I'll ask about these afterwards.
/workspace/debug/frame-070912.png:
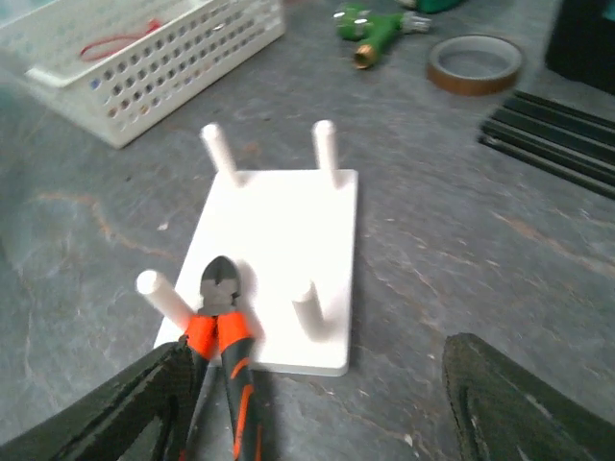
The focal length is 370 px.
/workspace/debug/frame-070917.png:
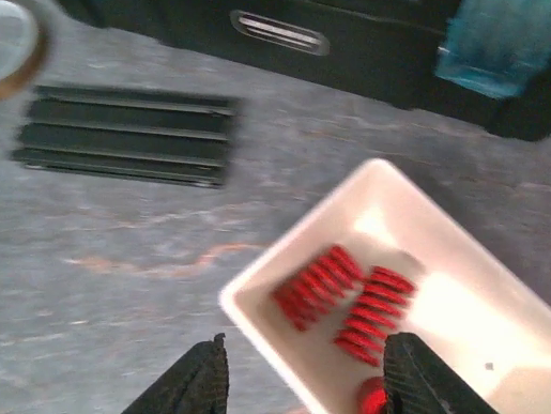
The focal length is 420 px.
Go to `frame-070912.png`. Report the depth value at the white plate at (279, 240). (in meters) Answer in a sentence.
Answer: The white plate at (279, 240) sits 0.275 m from the camera.
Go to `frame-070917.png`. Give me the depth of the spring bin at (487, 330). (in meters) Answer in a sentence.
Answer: From the lens, the spring bin at (487, 330) is about 0.244 m away.
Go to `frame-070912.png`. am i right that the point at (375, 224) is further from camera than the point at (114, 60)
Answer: No.
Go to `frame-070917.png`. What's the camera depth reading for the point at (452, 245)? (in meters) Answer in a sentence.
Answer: The depth at the point at (452, 245) is 0.215 m.
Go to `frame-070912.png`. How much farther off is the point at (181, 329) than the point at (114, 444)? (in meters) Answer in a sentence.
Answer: With the point at (114, 444) set to zero depth, the point at (181, 329) sits at 0.173 m.
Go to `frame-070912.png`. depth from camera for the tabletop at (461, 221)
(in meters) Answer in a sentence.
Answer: The range from the camera to the tabletop at (461, 221) is 0.281 m.
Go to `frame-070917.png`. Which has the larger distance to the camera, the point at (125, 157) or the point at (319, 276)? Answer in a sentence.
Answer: Ranking the point at (125, 157) and the point at (319, 276) by depth, the farther comes out as the point at (125, 157).
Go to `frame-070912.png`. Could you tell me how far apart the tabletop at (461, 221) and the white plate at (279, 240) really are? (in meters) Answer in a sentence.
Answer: In the real scene, the tabletop at (461, 221) and the white plate at (279, 240) are separated by 0.136 m, point to point.
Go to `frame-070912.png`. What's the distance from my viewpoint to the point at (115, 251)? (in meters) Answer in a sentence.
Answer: As far as I can tell, the point at (115, 251) is 0.313 m from the camera.
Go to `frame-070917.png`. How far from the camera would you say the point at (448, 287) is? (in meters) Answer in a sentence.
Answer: The distance between the camera and the point at (448, 287) comes out to 0.251 m.
